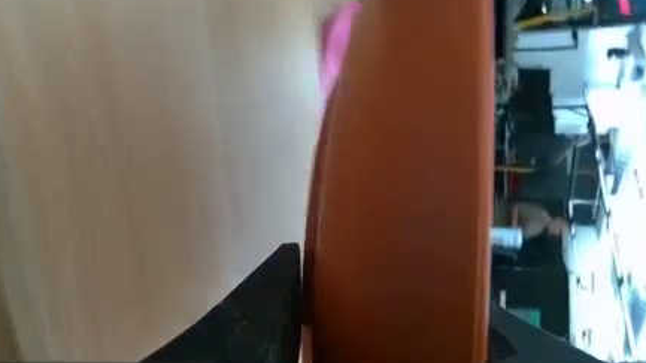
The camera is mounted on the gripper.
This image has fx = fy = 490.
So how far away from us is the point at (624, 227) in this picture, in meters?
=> 3.846 meters.
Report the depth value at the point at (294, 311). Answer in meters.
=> 0.080 meters.
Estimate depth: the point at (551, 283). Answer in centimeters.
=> 421.9 centimeters.
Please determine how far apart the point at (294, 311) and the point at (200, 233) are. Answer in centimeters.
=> 9.9 centimeters.
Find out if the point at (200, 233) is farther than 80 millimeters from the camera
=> Yes.
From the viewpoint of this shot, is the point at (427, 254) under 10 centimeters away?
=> Yes.
